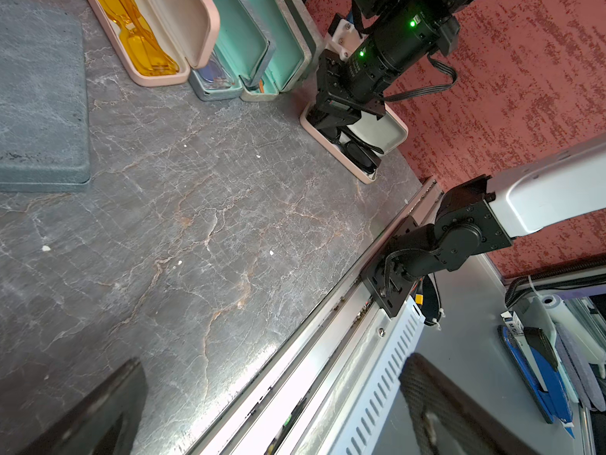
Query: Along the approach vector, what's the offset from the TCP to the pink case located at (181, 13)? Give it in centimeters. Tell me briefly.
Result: Roughly 33.4cm ahead of the tips.
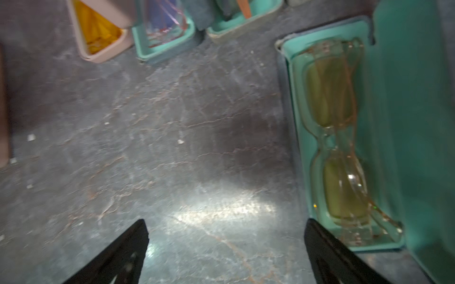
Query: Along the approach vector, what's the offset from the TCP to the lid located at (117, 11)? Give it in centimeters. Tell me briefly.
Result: Roughly 9.3cm ahead of the tips.
